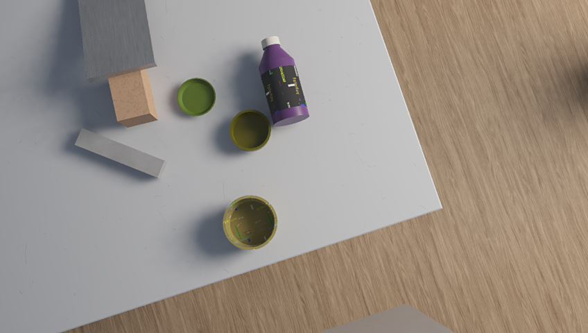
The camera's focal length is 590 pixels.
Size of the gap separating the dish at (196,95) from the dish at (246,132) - 42 mm
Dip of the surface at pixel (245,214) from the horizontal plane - 0 degrees
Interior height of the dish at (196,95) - 8 mm
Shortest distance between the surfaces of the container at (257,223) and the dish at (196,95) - 156 mm
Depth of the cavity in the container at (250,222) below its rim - 40 mm
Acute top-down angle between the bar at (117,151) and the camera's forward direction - 68 degrees
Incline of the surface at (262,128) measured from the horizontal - 0 degrees
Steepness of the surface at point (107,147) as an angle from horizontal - 0 degrees
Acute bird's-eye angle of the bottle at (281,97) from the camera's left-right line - 75 degrees
